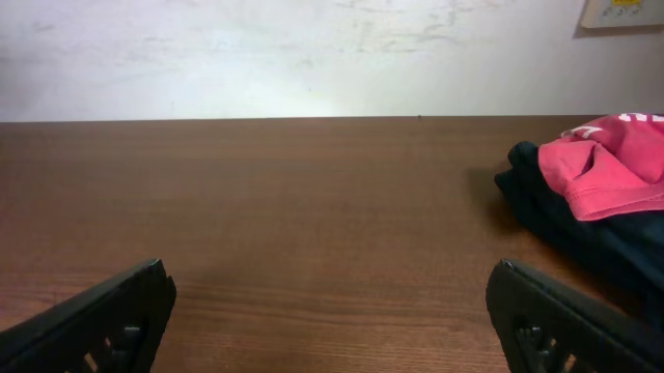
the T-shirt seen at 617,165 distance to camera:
11.1 in
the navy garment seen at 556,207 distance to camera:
12.5 in
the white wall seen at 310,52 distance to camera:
22.1 in
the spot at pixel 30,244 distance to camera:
14.7 in
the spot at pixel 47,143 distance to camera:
23.4 in
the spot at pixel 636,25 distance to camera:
19.7 in
